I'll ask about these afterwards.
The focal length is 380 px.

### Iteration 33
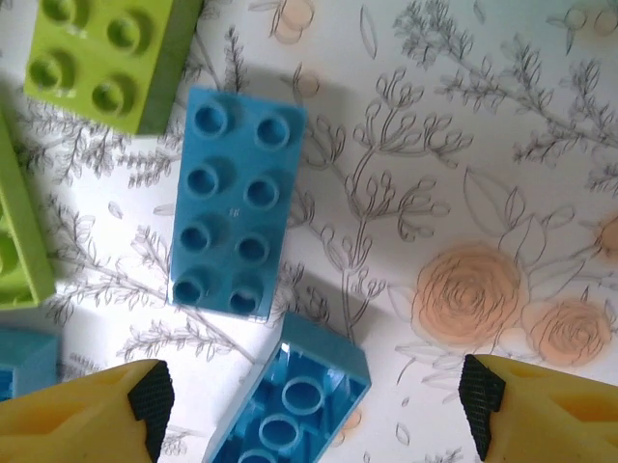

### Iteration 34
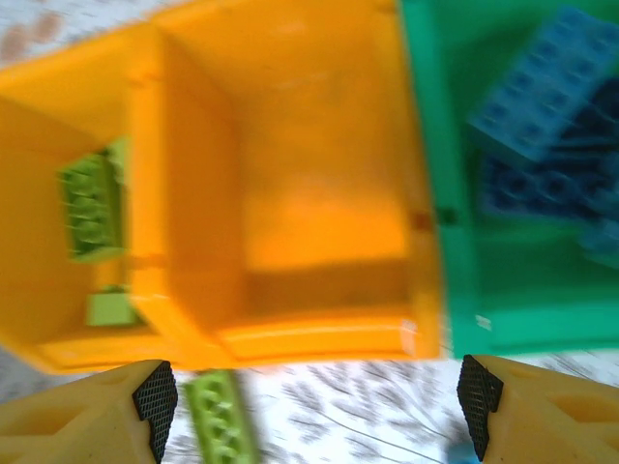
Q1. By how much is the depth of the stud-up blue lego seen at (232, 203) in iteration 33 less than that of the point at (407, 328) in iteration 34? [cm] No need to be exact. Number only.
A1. 6

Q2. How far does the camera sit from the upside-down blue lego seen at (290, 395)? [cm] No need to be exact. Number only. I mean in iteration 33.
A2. 12

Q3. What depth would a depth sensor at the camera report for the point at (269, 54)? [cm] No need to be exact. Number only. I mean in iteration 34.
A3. 21

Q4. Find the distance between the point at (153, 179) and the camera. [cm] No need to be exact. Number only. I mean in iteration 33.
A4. 12

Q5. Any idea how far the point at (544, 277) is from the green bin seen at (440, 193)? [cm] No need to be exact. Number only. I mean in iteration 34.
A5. 10

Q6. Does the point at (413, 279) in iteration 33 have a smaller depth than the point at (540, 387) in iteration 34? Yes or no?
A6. no

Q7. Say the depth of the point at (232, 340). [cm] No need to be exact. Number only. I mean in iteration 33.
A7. 14

